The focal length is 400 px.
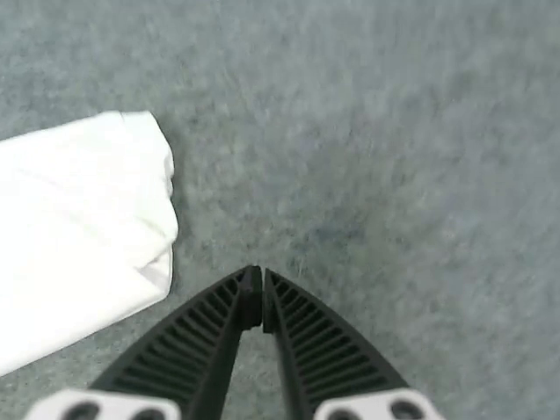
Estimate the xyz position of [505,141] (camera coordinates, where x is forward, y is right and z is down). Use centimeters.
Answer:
(25.5, 14.6, -4.5)

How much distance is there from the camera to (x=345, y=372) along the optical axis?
0.281 ft

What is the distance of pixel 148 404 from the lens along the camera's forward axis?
7.3 centimetres

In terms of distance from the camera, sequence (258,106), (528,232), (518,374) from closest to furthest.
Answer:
(518,374)
(528,232)
(258,106)

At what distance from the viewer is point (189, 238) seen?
0.232 metres

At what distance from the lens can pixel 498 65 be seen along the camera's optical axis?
282 mm

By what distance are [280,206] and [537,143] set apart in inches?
6.77

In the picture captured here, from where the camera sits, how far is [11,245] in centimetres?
22.6

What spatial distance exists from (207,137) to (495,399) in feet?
0.715

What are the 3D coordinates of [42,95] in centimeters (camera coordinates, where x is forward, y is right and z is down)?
(27.9, -16.4, -8.0)

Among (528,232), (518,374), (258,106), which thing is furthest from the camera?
(258,106)

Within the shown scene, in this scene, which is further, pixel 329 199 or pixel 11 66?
pixel 11 66

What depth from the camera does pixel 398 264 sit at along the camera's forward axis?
0.725 ft

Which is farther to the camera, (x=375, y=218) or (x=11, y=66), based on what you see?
(x=11, y=66)

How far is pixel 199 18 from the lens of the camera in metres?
0.310

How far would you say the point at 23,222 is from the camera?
0.757ft

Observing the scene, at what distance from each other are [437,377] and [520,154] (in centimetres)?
15.1

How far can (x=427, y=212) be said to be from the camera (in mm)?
235

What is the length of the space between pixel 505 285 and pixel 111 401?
0.209 metres

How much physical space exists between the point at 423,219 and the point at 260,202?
0.319ft

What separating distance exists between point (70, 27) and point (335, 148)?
22.6 centimetres

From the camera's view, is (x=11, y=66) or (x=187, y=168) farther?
(x=11, y=66)

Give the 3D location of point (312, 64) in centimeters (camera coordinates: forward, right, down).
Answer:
(28.6, 2.3, -10.5)
